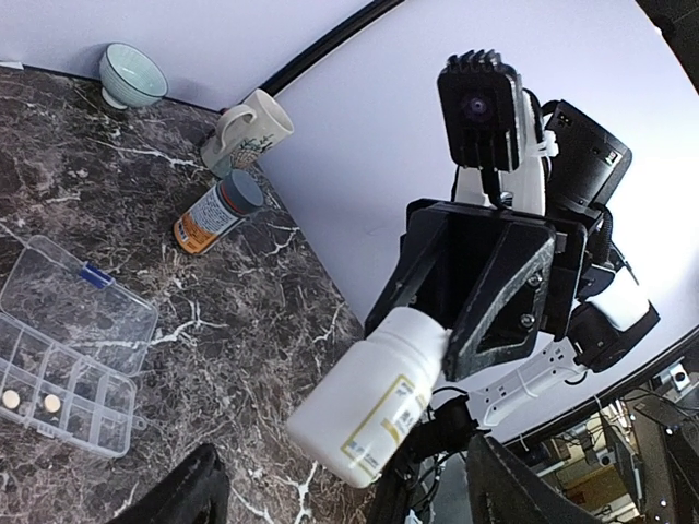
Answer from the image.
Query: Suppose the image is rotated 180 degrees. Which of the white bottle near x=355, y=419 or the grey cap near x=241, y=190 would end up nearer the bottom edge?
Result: the grey cap
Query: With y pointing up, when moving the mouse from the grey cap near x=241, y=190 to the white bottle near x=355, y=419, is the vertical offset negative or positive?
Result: negative
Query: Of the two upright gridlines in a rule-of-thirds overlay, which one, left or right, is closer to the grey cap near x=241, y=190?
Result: left
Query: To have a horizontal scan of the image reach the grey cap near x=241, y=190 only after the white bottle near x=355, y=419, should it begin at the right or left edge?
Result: right
